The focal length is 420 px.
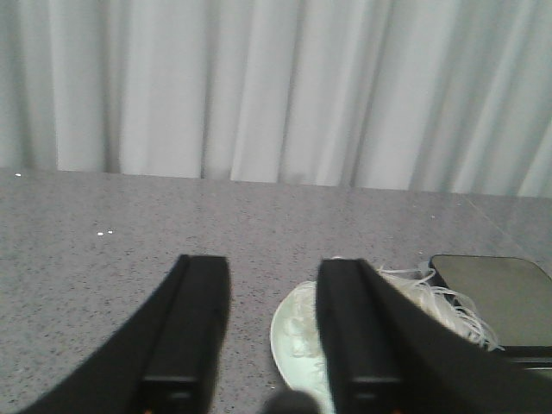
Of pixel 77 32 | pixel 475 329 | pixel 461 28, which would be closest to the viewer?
pixel 475 329

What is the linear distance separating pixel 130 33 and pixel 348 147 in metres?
0.39

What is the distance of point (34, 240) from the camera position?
0.51 metres

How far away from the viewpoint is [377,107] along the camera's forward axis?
2.372 feet

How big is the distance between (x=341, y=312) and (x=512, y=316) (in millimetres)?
407

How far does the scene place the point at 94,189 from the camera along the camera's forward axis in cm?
64.0

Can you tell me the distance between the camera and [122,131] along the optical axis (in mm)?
694

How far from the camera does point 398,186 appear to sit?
764 mm

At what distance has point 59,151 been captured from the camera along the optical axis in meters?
0.68

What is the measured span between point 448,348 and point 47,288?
0.46m

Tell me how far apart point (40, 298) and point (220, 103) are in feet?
1.28

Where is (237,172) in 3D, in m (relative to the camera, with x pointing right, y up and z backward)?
(-0.067, 0.025, -0.719)

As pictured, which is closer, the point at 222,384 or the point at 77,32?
the point at 222,384

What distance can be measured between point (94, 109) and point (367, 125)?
452 mm

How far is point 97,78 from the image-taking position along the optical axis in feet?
2.14

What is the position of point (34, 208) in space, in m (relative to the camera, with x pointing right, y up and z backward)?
(-0.326, -0.027, -0.572)

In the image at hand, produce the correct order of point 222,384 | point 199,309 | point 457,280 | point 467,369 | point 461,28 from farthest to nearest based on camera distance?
point 461,28 → point 457,280 → point 222,384 → point 199,309 → point 467,369

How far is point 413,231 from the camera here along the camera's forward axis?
0.63 m

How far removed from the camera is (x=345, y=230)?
1.997ft

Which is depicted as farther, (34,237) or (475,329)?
(34,237)

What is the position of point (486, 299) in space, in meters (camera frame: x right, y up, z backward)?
(0.215, -0.115, -0.438)

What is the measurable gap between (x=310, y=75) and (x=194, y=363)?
2.127ft

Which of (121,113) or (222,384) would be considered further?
(121,113)
